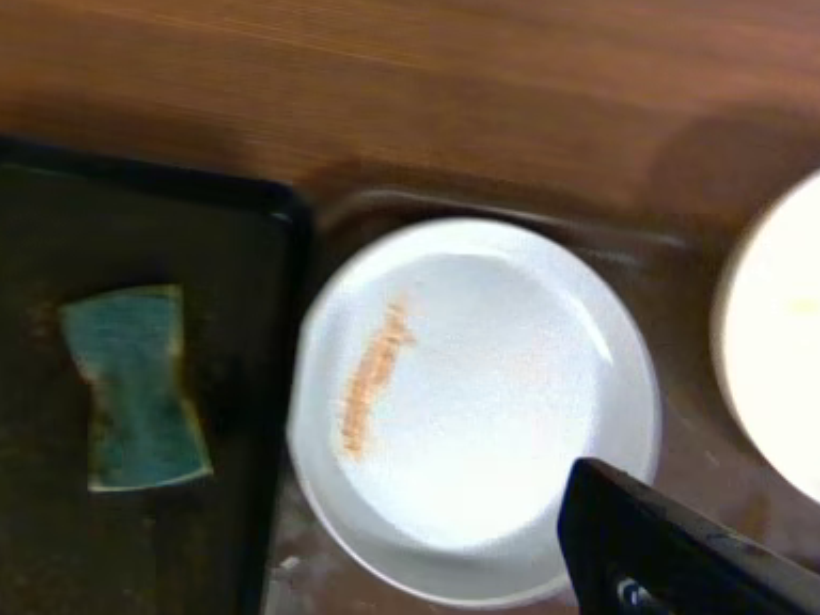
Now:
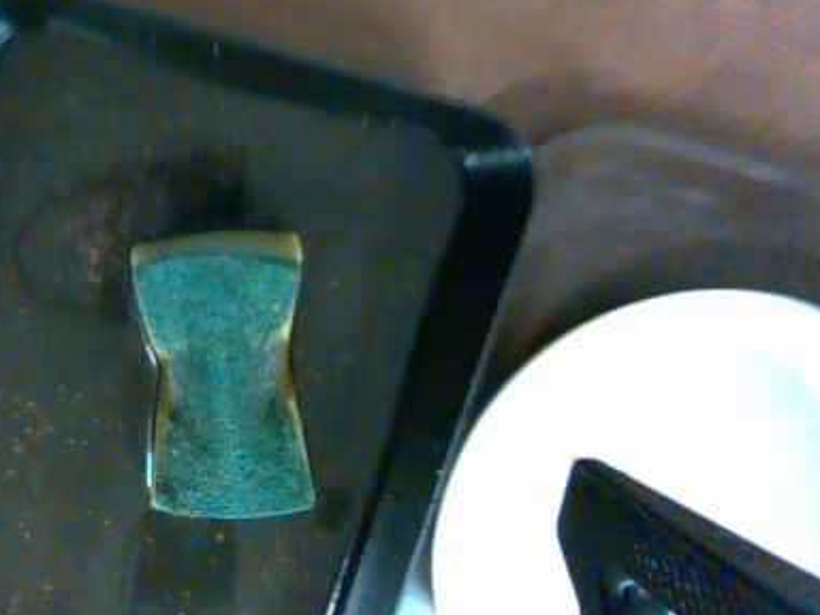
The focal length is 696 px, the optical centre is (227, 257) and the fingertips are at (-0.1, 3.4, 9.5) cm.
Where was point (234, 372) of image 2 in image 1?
[138, 378]
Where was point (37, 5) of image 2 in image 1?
out of view
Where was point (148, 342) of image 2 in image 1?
[79, 372]
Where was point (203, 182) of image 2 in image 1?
[110, 256]
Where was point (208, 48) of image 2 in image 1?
[104, 166]
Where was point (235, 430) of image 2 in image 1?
[143, 420]
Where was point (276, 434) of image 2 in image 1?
[175, 421]
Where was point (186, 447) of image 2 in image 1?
[111, 439]
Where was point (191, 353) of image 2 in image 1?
[107, 370]
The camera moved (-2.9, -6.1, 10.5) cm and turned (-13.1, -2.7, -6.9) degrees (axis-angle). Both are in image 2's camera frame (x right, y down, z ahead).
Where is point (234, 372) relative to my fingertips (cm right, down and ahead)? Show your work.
Same point in image 1: (138, 378)
Lens distortion: small
Corrected for the turn = (138, 378) rotated by (13.1, 2.7, 6.9) degrees = (168, 208)
Parallax in y = 208 - 372 = -164 px
Pixels from centre = 208 - 257 = -49 px
Depth = (focal length × move down - pixels from centre × move ahead) / parallax = (696 × (-6.1) - (-49) × 10.5) / (-164) = (-4245.6 - (-514.5)) / (-164) = -3731.1 / (-164) = 22.8 cm
Right of the camera = (x - centre x) × depth / focal length = (234 - 227) × 22.8 / 696 = 0.2 cm
Down from the camera = (y - centre y) × depth / focal length = (372 - 257) × 22.8 / 696 = 3.8 cm
Offset = (right, down, depth) - fingertips = (0.2, 3.8, 22.8) - (-0.1, 3.4, 9.5) = (0.3, 0.4, 13.3) cm
Would closing now pinch that exact spot? no
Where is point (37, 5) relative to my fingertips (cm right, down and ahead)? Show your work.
Same point in image 1: out of view, so can't triangulate
Estimated depth ≈ 22.3 cm
Right of the camera = (x - centre x) × depth / focal length = (37 - 227) × 22.3 / 696 = -6.1 cm
Down from the camera = (y - centre y) × depth / focal length = (5 - 257) × 22.3 / 696 = -8.1 cm
Offset = (right, down, depth) - fingertips = (-6.1, -8.1, 22.3) - (-0.1, 3.4, 9.5) = (-6.0, -11.5, 12.8) cm
Would closing now pinch that exact spot? no
